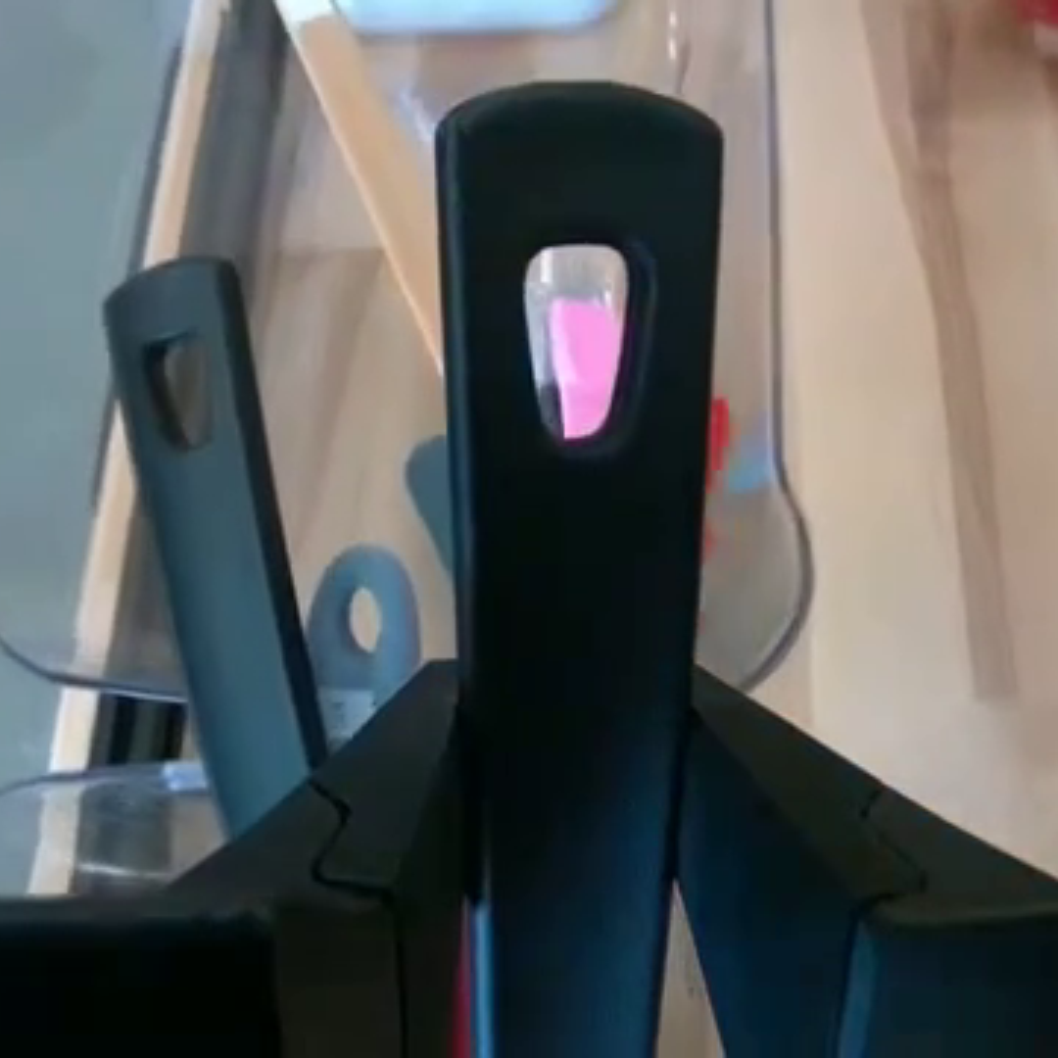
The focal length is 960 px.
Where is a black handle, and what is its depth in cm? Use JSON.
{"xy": [577, 163], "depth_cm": 7.9}
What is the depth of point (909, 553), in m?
0.28
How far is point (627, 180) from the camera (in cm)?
8.0
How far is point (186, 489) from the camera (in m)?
0.16
